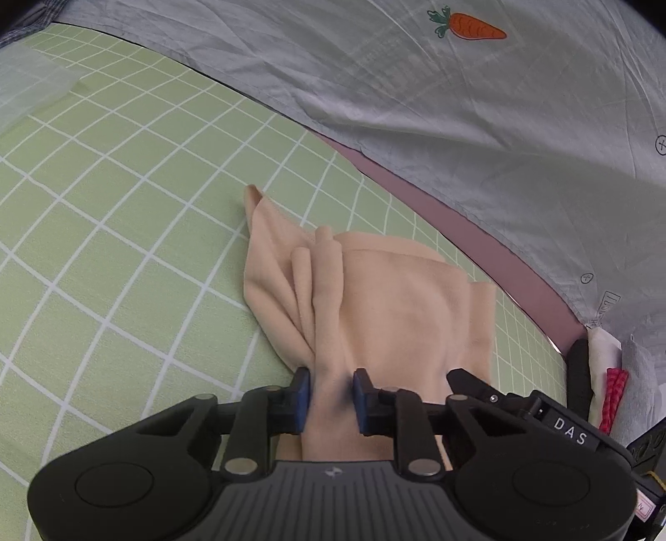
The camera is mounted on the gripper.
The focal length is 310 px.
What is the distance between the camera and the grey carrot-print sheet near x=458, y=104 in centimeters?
25.0
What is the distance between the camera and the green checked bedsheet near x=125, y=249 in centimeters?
14.2
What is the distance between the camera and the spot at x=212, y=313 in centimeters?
16.0
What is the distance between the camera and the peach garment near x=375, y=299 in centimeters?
16.8
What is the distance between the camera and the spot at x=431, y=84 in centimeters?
24.1
